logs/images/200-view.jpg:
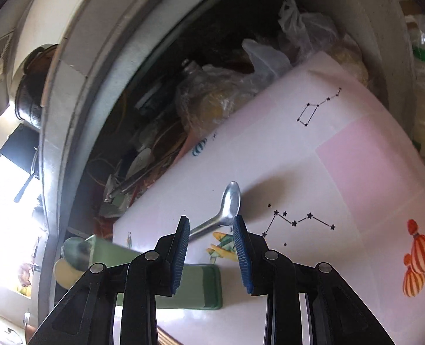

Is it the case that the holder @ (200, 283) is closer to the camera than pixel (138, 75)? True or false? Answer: true
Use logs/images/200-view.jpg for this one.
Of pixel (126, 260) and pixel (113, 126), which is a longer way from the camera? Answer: pixel (113, 126)
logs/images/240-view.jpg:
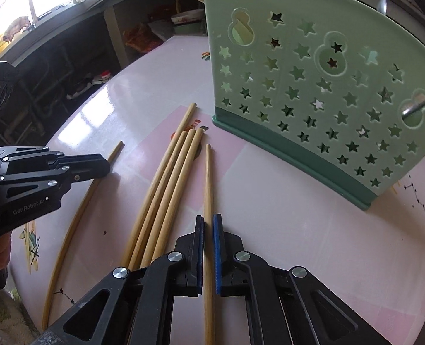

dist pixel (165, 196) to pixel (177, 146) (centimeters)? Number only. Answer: 4.9
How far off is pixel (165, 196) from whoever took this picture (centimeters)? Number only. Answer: 12.3
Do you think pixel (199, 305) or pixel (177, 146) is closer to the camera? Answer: pixel (199, 305)
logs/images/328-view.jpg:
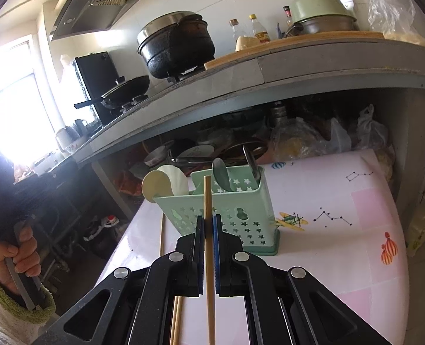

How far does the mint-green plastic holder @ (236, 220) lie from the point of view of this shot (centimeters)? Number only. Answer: 24.2
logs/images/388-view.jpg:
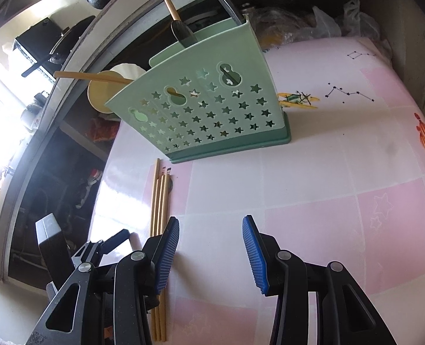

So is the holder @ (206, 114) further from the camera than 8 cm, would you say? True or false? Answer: true
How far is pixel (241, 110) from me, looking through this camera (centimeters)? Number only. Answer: 17.2
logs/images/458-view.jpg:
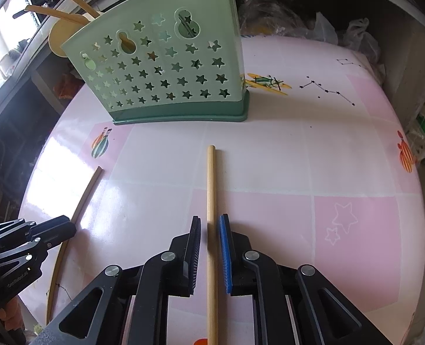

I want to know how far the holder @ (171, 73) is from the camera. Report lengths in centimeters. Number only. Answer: 14.1
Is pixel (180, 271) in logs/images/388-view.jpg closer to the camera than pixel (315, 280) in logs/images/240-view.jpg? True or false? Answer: false
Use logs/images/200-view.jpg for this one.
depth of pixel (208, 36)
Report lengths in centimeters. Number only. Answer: 50.0
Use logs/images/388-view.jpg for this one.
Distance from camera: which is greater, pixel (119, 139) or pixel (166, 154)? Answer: pixel (119, 139)
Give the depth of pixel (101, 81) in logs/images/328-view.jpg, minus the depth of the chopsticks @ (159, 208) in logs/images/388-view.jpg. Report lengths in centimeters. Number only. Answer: 71.2
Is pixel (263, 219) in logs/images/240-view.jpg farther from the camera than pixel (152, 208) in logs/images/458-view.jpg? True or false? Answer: false
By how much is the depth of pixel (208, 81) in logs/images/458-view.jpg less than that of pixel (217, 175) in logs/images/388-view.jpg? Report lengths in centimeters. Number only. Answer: 8.1
